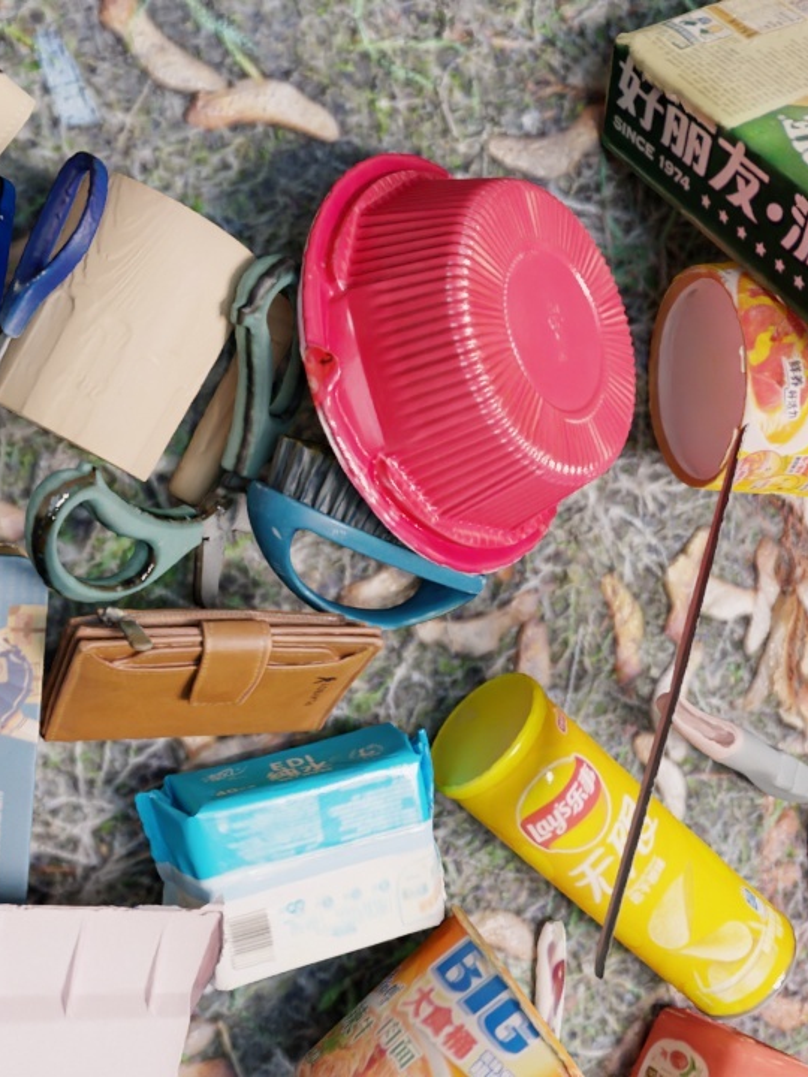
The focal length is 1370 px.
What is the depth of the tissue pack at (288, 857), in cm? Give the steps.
Opposite edges: (163, 894), (433, 814)
Actual size across the view ≈ 13.1 cm
Apparent size = √((433 − 163)² + (894 − 814)²) = 282 px
Distance = focal length × actual size ÷ apparent size = 1370 × 13.1 ÷ 282 = 63.6 cm
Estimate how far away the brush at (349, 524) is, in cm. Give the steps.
Opposite edges: (278, 441), (473, 600)
Actual size across the view ≈ 11.5 cm
Apparent size = √((473 − 278)² + (600 − 441)²) = 252 px
Distance = focal length × actual size ÷ apparent size = 1370 × 11.5 ÷ 252 = 62.5 cm
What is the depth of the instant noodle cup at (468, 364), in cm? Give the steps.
Opposite edges: (465, 178), (465, 573)
Actual size across the view ≈ 17.4 cm
Apparent size = 573 − 178 = 395 px
Distance = focal length × actual size ÷ apparent size = 1370 × 17.4 ÷ 395 = 60.3 cm
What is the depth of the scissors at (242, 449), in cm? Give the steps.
Opposite edges: (294, 277), (28, 554)
Actual size across the view ≈ 16.0 cm
Apparent size = √((294 − 28)² + (554 − 277)²) = 384 px
Distance = focal length × actual size ÷ apparent size = 1370 × 16.0 ÷ 384 = 57.1 cm
